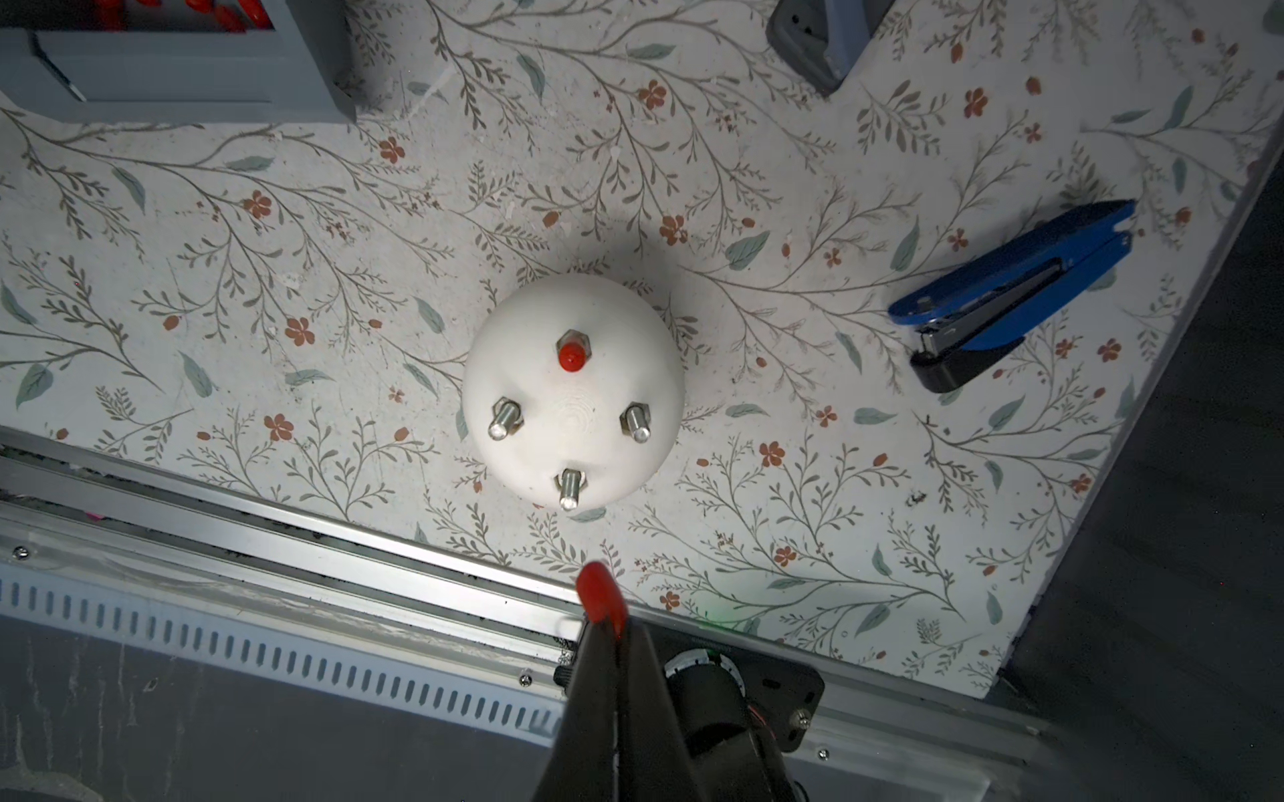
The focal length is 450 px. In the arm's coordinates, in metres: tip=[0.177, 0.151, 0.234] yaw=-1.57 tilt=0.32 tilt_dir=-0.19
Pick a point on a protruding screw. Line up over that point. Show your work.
Protruding screw: pixel (505, 422)
Where the gripper would land: (610, 475)
Offset right in the image ≈ -0.044 m
Offset up in the image ≈ 0.026 m
Image right, in the arm's axes = (cos(yaw), sin(yaw)) = (cos(-1.57), sin(-1.57)) = (0.001, -1.000)
Image up, in the arm's axes = (-sin(yaw), cos(yaw)) = (1.000, 0.001)
Move = offset right · image right + offset up · image up = -0.044 · (0.001, -1.000) + 0.026 · (1.000, 0.001) = (0.026, 0.044) m
Target = tip + move = (0.177, 0.151) + (0.026, 0.044) = (0.203, 0.195) m
Distance to move = √(0.026² + 0.044²) = 0.051 m
Lined up before the move (within 0.02 m)? 0.051 ≥ 0.02, so no
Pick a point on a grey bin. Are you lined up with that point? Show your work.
Grey bin: pixel (144, 76)
Where the gripper would land: (610, 475)
Offset right in the image ≈ -0.223 m
Offset up in the image ≈ 0.173 m
Image right, in the arm's axes = (cos(yaw), sin(yaw)) = (cos(-1.57), sin(-1.57)) = (0.001, -1.000)
Image up, in the arm's axes = (-sin(yaw), cos(yaw)) = (1.000, 0.001)
Move = offset right · image right + offset up · image up = -0.223 · (0.001, -1.000) + 0.173 · (1.000, 0.001) = (0.173, 0.223) m
Target = tip + move = (0.177, 0.151) + (0.173, 0.223) = (0.350, 0.374) m
Distance to move = √(0.173² + 0.223²) = 0.282 m
Lined up (within 0.02 m)? 0.282 ≥ 0.02, so no
